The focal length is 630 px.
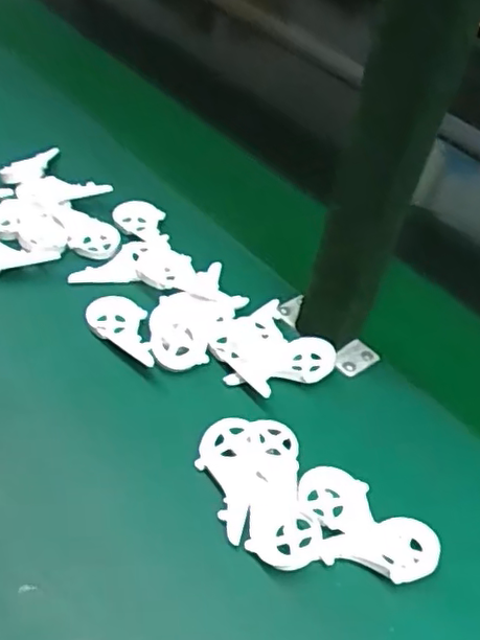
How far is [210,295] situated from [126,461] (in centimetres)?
17.9

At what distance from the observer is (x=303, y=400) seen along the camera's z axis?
1.698 feet

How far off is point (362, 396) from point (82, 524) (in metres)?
0.25

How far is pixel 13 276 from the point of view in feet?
1.88

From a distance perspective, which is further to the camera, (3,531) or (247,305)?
(247,305)

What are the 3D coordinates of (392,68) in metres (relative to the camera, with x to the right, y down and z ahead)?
(0.096, -0.156, 0.427)

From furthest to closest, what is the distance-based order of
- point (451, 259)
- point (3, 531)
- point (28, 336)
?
point (451, 259) → point (28, 336) → point (3, 531)

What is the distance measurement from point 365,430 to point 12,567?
0.28 m

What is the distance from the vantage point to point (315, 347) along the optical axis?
0.55 meters

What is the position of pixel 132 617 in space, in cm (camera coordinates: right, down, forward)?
(-6.8, 18.8, 37.5)

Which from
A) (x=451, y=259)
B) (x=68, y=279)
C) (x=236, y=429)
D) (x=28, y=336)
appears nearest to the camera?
(x=236, y=429)

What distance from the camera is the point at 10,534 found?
0.40 m

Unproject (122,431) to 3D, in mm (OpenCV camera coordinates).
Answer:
(-90, 86, 475)

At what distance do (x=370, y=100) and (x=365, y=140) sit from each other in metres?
0.03

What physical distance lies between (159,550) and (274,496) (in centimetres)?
9.0

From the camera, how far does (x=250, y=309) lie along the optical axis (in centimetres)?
57.6

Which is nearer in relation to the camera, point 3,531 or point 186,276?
point 3,531

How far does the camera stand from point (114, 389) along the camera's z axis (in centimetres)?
50.0

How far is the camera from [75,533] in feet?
1.34

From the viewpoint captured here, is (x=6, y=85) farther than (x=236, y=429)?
Yes

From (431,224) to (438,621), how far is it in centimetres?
112.4

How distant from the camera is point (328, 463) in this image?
46.7cm

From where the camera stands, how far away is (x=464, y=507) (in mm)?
443
